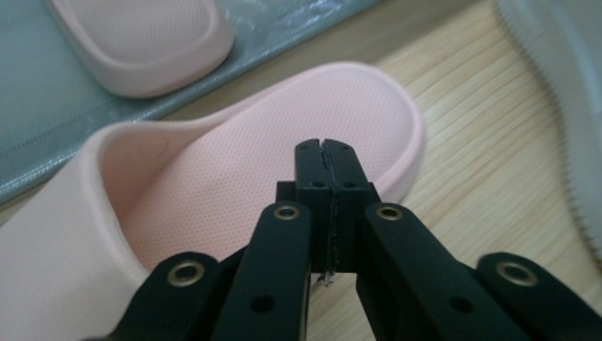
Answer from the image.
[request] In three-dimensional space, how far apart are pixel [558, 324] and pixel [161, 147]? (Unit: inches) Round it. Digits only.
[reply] 5
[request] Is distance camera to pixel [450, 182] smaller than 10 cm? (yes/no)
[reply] no
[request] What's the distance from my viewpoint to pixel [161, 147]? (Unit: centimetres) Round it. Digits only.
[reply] 13
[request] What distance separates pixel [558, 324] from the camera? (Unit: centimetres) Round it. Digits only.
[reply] 5
